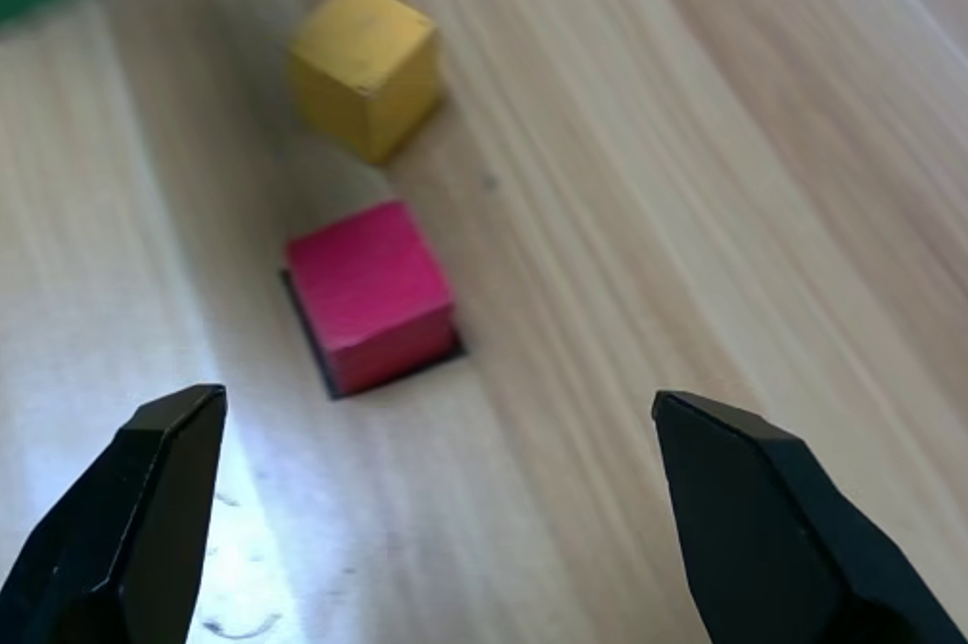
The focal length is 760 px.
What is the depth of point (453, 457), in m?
0.24
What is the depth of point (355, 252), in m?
0.23
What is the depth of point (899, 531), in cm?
22.6
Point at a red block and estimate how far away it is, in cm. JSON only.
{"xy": [372, 292], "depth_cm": 22.7}
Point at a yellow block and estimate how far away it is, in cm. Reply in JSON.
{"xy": [363, 56], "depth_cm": 25.8}
